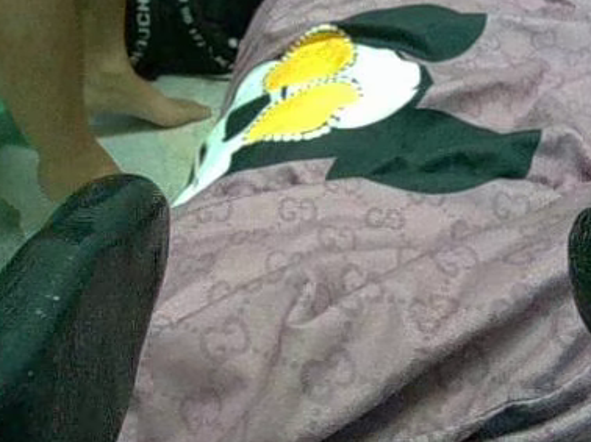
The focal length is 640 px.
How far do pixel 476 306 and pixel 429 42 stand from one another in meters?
0.259

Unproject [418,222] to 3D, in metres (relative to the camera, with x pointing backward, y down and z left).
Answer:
(-0.257, 0.000, -0.050)

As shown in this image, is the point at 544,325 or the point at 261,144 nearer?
the point at 544,325

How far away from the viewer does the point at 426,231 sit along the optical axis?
9.98 inches

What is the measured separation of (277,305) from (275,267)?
0.096 ft

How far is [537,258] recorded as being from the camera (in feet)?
0.610

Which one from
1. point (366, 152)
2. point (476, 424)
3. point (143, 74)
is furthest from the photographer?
point (143, 74)

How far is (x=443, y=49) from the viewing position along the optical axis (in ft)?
1.295

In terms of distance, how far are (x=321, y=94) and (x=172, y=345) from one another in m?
0.193

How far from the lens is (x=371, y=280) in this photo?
0.199 metres

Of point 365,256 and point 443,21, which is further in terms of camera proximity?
point 443,21

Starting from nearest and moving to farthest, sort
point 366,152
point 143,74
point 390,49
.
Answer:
point 366,152
point 390,49
point 143,74

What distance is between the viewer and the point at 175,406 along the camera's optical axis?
0.696 feet

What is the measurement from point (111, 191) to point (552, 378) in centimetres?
14.6

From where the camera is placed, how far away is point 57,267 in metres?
0.070

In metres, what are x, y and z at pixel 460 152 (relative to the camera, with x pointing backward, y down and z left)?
(-0.283, -0.031, -0.075)

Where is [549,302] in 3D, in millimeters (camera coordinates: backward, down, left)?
(-182, 23, -74)

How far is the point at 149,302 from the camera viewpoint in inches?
3.86

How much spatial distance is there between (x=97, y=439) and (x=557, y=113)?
302mm

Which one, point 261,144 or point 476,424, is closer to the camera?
point 476,424

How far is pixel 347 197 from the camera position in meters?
0.269

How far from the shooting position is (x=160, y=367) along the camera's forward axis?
0.213m

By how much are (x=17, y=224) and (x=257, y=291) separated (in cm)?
83.7
